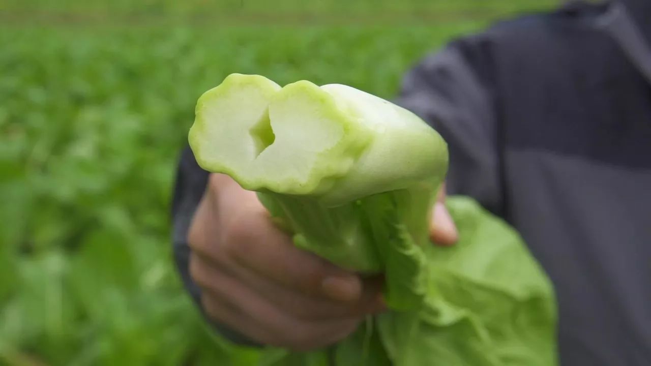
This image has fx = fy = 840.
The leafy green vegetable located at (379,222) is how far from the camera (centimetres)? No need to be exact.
37 cm

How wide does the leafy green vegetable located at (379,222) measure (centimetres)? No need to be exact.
12 cm

